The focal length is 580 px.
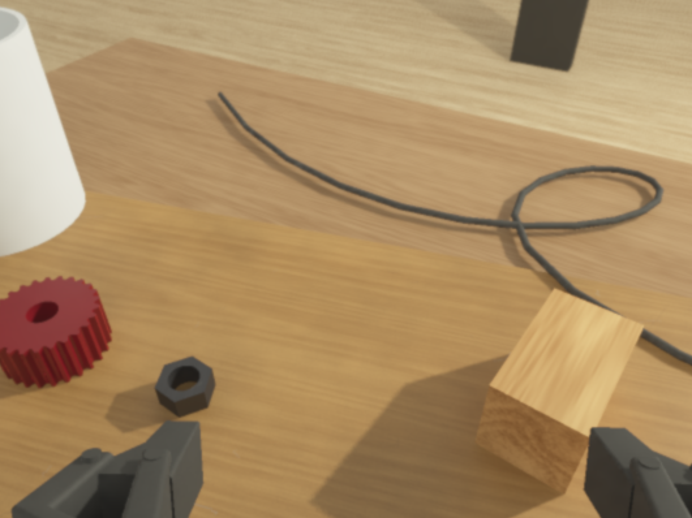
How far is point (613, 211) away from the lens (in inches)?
12.94

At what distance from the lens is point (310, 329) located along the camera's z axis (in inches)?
10.04

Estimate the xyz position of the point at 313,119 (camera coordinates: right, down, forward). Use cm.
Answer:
(-2.3, -10.0, 41.5)

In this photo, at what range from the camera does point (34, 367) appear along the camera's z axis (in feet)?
0.733

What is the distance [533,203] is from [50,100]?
0.264 metres

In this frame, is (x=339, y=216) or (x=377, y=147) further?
(x=377, y=147)

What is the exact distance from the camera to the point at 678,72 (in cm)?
203.1

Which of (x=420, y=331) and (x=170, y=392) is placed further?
(x=420, y=331)

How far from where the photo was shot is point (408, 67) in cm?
206.2

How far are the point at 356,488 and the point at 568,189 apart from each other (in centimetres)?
22.9

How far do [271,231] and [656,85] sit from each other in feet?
6.674

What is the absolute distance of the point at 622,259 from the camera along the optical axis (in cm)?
29.6

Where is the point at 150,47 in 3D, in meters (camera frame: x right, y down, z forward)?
(-0.176, -0.191, 0.523)

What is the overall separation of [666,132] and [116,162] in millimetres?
1730

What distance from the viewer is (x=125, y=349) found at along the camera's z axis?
9.68 inches

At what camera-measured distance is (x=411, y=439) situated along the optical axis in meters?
0.214

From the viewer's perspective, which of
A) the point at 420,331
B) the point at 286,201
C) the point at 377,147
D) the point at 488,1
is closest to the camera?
the point at 420,331
